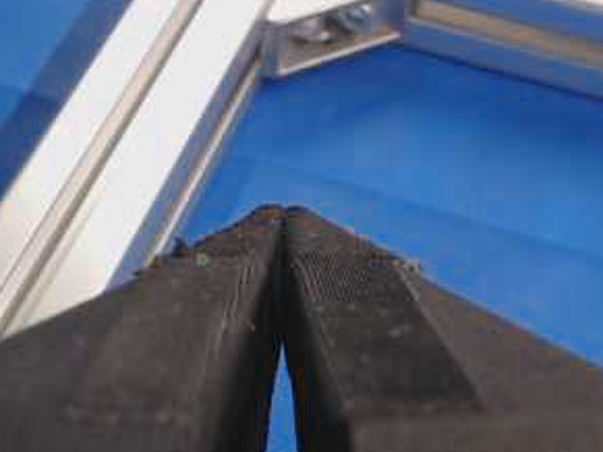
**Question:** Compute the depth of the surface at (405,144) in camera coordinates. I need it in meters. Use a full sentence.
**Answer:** The distance from the camera to the surface at (405,144) is 0.276 m.

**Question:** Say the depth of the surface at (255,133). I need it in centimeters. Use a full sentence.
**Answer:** The range from the camera to the surface at (255,133) is 27.3 cm.

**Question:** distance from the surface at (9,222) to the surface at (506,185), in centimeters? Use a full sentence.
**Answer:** distance from the surface at (9,222) to the surface at (506,185) is roughly 10.6 cm

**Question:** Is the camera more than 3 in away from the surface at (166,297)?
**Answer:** Yes

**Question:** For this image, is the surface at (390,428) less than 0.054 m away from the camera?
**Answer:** No

